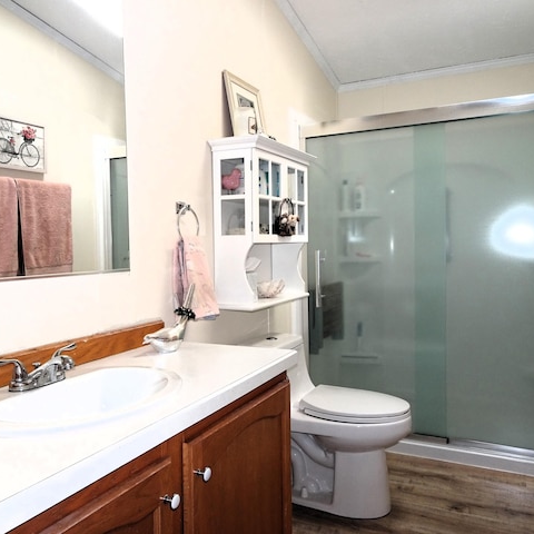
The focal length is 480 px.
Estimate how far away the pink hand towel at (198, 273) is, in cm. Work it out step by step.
Opposite edges: (183, 238), (200, 320)
Actual span ~ 29.5 cm
Span in pixels = sqrt((200 - 183)**2 + (320 - 238)**2) = 84 px
Depth = focal length * actual span / span in pixels = 480 * 29.5 / 84 = 168.6 cm
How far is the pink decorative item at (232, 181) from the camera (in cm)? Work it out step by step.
Opposite edges: (234, 168), (234, 190)
Actual span ~ 9.0 cm
Span in pixels = 190 - 168 = 22 px
Depth = focal length * actual span / span in pixels = 480 * 9.0 / 22 = 196.4 cm
